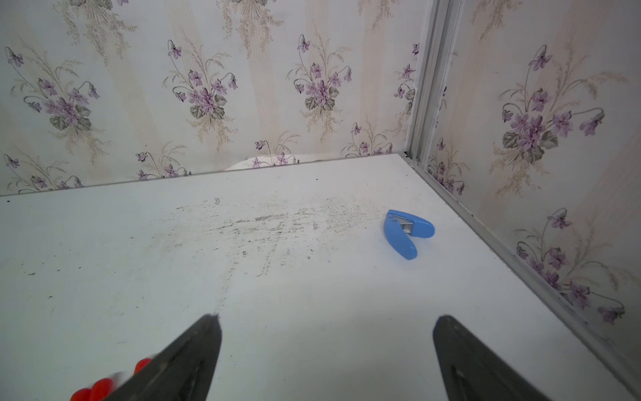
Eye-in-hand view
[request] How far is the fingertip position from the blue clip?
(A) 0.213 meters (B) 0.080 meters (C) 0.130 meters
[reply] (A) 0.213 meters
